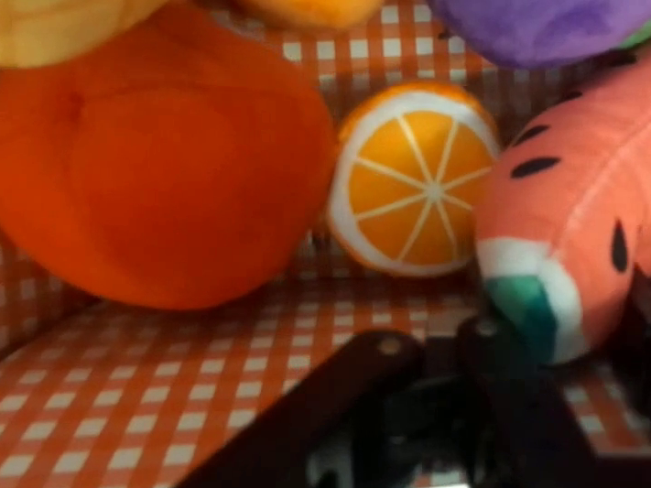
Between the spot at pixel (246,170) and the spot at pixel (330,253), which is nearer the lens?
the spot at pixel (246,170)
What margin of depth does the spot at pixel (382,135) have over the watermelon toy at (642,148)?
2.9cm
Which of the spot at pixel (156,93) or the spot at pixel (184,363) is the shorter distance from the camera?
the spot at pixel (156,93)
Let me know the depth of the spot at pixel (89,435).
15.6cm
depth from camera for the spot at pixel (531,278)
13.7cm
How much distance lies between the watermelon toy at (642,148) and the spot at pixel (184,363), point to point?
12.4cm
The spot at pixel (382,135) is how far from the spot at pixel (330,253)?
5.6cm
